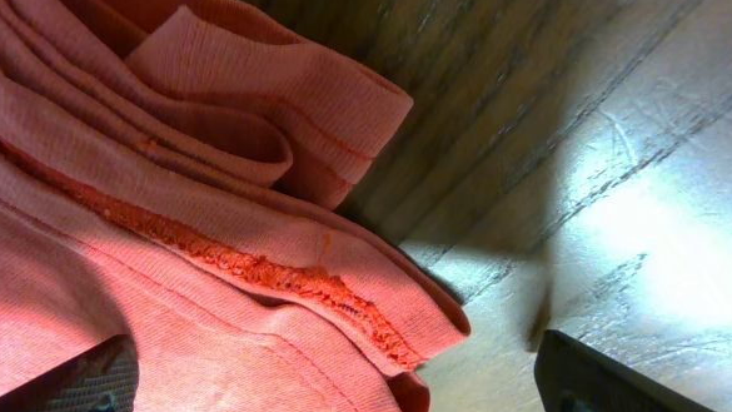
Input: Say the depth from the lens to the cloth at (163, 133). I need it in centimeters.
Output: 5.8 centimeters
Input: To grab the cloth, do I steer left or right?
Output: left
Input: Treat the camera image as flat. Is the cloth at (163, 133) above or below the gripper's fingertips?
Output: above
